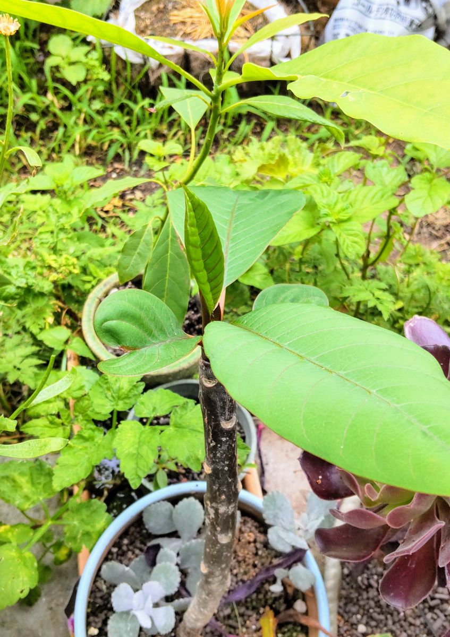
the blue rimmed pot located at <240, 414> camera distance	916 millimeters
